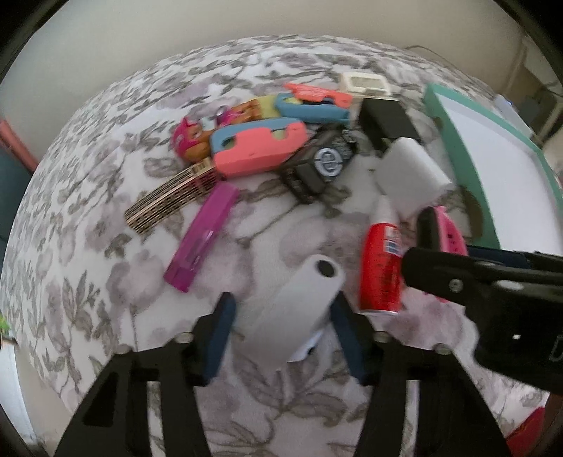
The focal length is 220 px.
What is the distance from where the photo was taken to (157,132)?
0.204 m

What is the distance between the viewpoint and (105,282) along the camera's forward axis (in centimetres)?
13.3

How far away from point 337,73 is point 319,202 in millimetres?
214

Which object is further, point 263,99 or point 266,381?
point 263,99

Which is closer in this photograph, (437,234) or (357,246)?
(437,234)

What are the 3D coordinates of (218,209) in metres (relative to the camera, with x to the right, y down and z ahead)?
(-0.042, -0.013, 0.141)

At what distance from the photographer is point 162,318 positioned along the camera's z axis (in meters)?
0.120

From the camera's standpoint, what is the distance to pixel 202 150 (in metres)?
0.151

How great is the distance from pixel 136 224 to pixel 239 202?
82 mm

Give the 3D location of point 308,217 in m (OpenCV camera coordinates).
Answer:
(0.018, -0.007, 0.144)

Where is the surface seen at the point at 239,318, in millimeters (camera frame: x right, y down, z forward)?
(-25, 53, 119)

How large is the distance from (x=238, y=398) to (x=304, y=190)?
0.135 m

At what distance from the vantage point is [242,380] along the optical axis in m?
0.102

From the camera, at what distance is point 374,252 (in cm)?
11.3

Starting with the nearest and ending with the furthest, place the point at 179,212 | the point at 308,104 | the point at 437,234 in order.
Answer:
the point at 437,234
the point at 179,212
the point at 308,104

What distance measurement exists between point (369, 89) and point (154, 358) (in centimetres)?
26.1

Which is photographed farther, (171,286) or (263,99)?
(263,99)

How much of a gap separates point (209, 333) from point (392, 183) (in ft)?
0.451

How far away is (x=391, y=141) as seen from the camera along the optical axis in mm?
142

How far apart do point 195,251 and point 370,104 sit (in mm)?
181

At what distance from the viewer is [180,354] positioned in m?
0.063

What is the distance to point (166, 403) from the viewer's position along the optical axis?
4.0 cm

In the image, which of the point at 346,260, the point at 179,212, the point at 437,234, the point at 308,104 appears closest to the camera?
the point at 437,234
